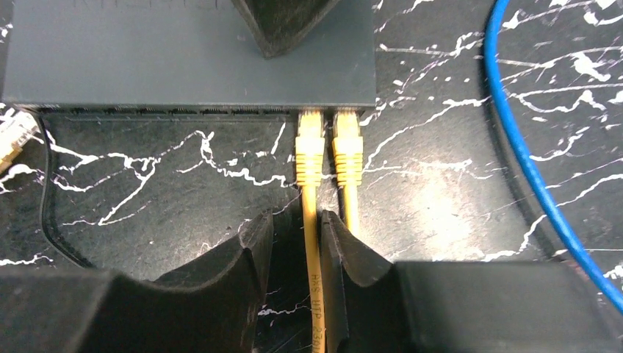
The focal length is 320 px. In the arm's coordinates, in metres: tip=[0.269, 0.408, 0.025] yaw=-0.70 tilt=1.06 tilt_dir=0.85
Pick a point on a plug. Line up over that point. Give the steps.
Plug: at (309, 147)
Where the gripper would land: (295, 218)
Offset right in the image ≈ 0.007 m
Offset up in the image ≈ 0.032 m
Image right, in the arm's axes = (cos(yaw), sin(yaw)) = (cos(-0.70), sin(-0.70)) = (0.765, -0.644)
Image up, in the arm's axes = (-sin(yaw), cos(yaw)) = (0.644, 0.765)
Move = offset right × image right + offset up × image up = 0.007 × (0.765, -0.644) + 0.032 × (0.644, 0.765) = (0.026, 0.020) m
Goal = tip + move = (0.269, 0.408) + (0.026, 0.020) = (0.295, 0.428) m
Distance to move = √(0.026² + 0.020²) = 0.033 m
Lined up before moving (within 0.02 m)? 0.033 ≥ 0.02, so no
